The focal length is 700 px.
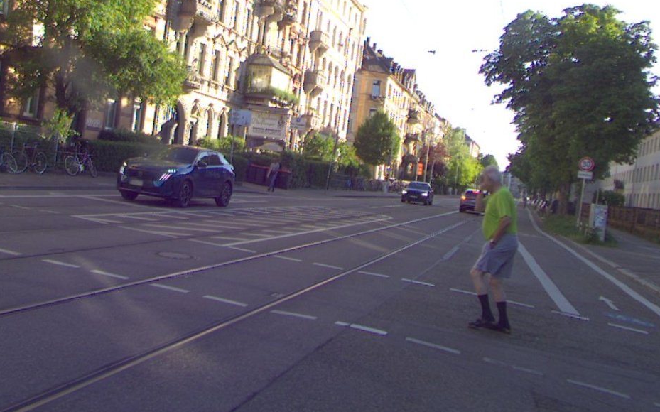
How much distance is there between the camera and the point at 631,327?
10.7m

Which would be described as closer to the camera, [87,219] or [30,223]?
[30,223]

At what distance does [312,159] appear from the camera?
2190 inches

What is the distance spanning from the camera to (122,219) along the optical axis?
14399mm

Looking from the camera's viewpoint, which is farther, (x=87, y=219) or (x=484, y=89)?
(x=484, y=89)

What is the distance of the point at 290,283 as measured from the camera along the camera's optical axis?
9.63 meters

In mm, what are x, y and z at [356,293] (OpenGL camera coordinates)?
(309, -1104, -9500)

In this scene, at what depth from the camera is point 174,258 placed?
1014 cm

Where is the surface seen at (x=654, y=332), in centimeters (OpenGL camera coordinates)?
(452, -170, -1074)

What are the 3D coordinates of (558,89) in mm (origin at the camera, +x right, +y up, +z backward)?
(12310, 6174, -40049)

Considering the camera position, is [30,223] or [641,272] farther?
[641,272]

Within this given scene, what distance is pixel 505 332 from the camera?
813 centimetres

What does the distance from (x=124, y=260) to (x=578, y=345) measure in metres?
5.68

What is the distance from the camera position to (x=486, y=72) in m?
44.3

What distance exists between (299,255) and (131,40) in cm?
1354

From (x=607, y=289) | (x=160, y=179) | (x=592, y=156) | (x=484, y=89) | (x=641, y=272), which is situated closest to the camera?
(x=607, y=289)

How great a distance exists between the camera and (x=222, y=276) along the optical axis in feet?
30.5

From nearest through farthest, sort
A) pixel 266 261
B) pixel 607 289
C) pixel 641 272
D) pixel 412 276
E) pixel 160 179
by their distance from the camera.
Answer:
pixel 266 261 → pixel 412 276 → pixel 607 289 → pixel 160 179 → pixel 641 272

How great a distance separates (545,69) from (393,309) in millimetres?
37883

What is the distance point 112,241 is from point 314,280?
136 inches

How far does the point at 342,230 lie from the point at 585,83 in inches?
748

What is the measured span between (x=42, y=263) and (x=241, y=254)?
4017 mm

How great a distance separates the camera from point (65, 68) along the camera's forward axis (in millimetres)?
24015
